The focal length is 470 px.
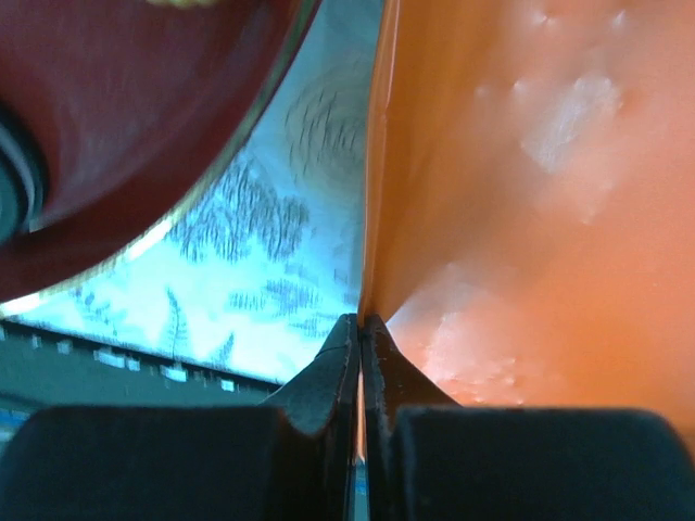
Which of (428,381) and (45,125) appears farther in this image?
(45,125)

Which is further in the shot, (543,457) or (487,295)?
(487,295)

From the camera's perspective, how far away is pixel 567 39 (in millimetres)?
101

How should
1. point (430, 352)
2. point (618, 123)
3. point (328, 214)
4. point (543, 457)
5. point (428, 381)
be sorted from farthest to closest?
1. point (430, 352)
2. point (328, 214)
3. point (618, 123)
4. point (428, 381)
5. point (543, 457)

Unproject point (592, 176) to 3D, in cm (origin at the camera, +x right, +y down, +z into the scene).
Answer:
(6.5, -2.2, 12.2)

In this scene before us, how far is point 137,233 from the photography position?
4.72 inches

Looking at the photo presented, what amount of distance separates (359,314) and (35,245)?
0.308ft

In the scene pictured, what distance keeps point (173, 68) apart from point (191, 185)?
0.086 feet

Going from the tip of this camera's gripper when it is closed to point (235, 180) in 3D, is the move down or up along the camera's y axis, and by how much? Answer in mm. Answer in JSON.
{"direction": "up", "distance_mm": 42}

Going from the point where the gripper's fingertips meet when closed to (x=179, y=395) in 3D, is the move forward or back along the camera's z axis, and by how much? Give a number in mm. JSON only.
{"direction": "forward", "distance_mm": 46}

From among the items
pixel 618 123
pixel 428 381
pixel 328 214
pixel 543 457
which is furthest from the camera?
pixel 328 214

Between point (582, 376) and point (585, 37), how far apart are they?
12.5 centimetres

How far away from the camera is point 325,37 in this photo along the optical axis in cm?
10.4

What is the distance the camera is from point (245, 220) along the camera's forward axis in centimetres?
13.8

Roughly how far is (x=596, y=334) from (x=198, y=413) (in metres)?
0.160

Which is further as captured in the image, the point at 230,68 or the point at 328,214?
the point at 328,214

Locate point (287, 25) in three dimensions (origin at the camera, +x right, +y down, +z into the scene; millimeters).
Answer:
(-12, -49, 98)

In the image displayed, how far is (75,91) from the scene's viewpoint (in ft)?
0.364

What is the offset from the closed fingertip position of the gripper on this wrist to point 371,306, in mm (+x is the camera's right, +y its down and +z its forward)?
(3, -5, 5)

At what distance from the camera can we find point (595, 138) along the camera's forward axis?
0.115 meters

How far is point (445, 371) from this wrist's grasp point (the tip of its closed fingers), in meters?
0.047

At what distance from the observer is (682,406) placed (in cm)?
18.4

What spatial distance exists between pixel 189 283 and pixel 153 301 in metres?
0.017

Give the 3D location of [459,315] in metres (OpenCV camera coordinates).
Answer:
(0.038, 0.018, 0.156)

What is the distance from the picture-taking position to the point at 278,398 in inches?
3.25

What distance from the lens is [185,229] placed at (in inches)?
5.55

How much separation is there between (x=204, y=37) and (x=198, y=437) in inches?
3.69
